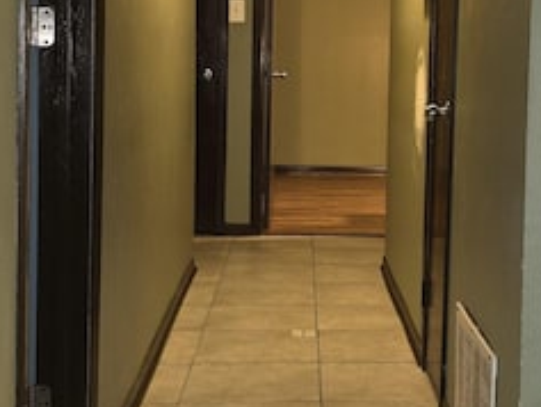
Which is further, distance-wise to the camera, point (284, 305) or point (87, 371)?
point (284, 305)

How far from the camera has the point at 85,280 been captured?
8.60 ft

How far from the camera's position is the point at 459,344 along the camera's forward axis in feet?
9.49

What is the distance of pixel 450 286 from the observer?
3.13 metres

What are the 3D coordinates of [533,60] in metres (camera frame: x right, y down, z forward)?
(0.51, -0.28, 2.07)

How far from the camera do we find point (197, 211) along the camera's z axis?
629 centimetres

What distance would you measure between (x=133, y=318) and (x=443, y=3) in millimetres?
1362

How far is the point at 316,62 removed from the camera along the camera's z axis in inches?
348

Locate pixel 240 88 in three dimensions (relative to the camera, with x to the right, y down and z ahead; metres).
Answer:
(-0.16, -0.65, 6.16)

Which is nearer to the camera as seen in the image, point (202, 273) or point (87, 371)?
point (87, 371)

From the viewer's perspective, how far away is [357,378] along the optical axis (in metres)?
3.70

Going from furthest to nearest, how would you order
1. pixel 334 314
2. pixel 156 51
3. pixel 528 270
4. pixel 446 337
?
1. pixel 334 314
2. pixel 156 51
3. pixel 446 337
4. pixel 528 270

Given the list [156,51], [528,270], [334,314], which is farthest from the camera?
[334,314]

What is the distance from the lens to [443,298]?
3268mm

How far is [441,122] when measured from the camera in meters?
3.41

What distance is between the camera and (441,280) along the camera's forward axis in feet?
10.9

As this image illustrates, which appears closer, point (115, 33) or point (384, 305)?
point (115, 33)

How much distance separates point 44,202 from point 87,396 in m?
0.48

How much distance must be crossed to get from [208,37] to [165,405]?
3.07 m

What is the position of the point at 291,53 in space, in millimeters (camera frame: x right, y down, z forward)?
(168, -1212, 8795)

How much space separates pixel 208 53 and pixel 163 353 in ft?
8.28

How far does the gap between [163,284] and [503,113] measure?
6.72ft

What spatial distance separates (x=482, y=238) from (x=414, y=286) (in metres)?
1.59
